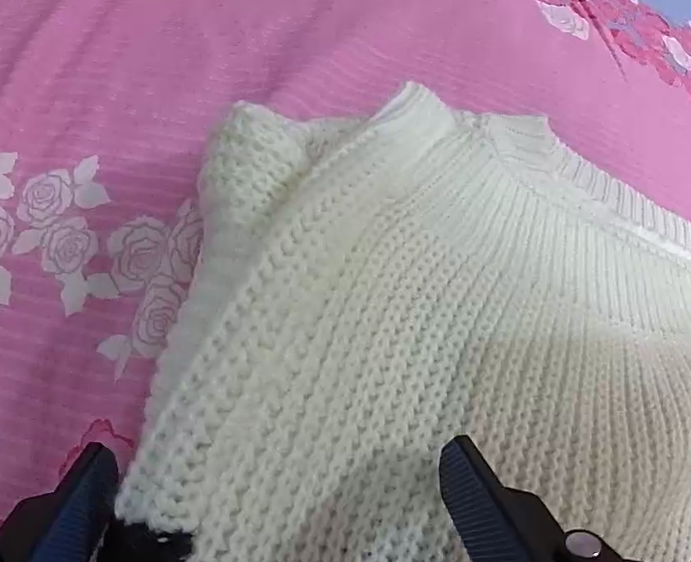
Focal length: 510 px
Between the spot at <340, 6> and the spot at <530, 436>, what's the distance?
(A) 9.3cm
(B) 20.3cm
(B)
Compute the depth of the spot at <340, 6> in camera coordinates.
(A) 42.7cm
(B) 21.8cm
(B)
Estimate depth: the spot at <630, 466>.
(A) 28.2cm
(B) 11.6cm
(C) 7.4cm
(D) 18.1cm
(B)
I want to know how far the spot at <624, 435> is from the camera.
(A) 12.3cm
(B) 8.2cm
(A)
